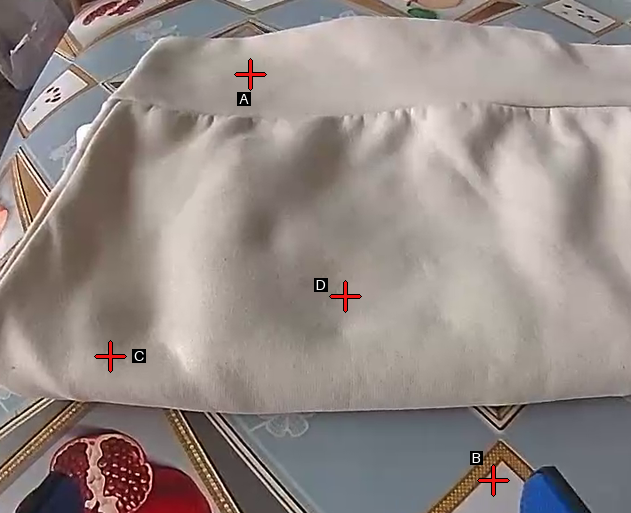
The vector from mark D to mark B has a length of 4 inches.
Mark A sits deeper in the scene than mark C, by 5 inches.
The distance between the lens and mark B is 7 inches.
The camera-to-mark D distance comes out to 8 inches.
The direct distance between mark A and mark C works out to 8 inches.
